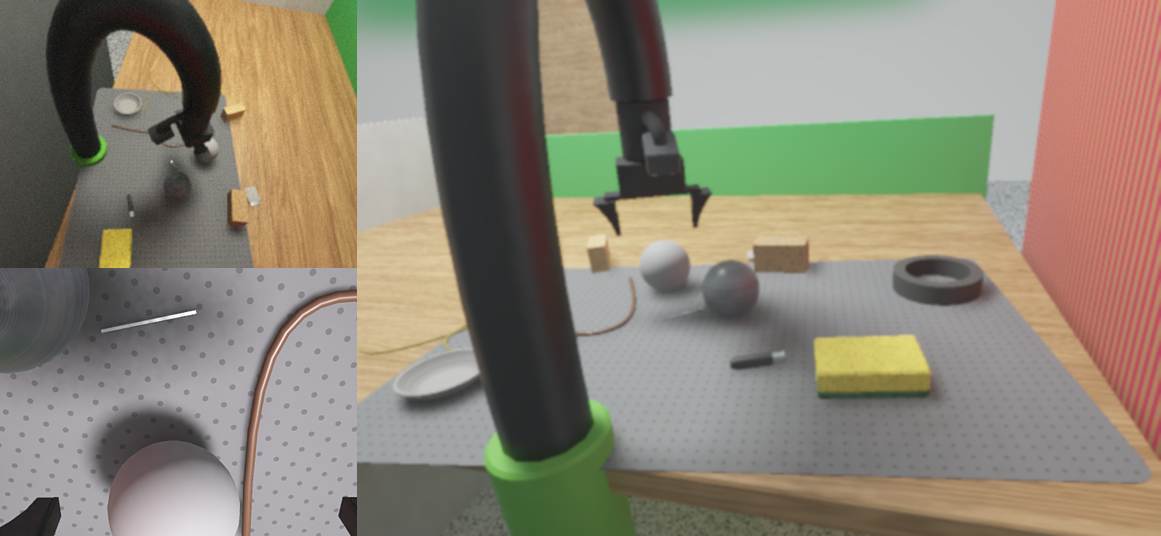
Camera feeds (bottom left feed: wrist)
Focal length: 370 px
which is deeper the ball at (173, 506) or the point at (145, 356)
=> The point at (145, 356).
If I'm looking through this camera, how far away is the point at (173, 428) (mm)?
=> 209 mm.
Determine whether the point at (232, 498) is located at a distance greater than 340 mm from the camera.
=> No.
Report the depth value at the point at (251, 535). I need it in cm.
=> 25 cm.
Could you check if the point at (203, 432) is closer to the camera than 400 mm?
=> Yes.
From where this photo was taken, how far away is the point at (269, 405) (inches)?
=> 8 in.
